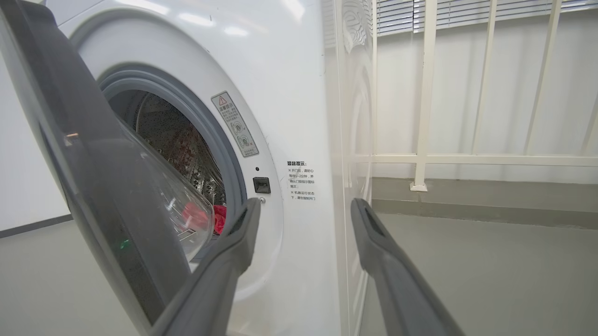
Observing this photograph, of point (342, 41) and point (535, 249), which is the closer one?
point (342, 41)

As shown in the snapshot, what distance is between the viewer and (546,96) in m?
0.867

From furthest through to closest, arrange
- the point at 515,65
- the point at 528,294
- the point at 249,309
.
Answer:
the point at 515,65 > the point at 528,294 > the point at 249,309

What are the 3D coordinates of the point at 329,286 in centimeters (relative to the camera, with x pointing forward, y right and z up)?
(30.3, 4.1, -13.2)

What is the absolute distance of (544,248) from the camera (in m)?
0.755

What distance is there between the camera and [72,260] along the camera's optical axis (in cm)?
106.0

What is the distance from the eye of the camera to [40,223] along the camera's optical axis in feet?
4.715

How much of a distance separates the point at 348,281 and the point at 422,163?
949mm

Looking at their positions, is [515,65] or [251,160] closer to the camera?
[251,160]

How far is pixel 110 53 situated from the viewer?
0.309m

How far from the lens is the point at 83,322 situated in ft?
2.304

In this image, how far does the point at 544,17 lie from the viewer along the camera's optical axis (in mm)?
795

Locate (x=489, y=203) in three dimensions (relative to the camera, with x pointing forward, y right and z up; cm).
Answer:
(93.6, 80.5, -6.9)

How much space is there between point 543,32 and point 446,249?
0.924 m

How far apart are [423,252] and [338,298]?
0.663 metres

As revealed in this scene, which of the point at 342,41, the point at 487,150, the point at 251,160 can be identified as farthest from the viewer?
the point at 487,150

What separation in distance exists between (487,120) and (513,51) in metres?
0.280

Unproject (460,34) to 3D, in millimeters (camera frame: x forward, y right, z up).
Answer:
(930, 687, 645)

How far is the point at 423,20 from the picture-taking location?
3.093ft

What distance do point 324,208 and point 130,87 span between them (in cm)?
32.2

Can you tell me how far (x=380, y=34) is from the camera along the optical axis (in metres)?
1.030

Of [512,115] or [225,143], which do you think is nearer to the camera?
[225,143]

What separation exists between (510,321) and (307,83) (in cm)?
76.1
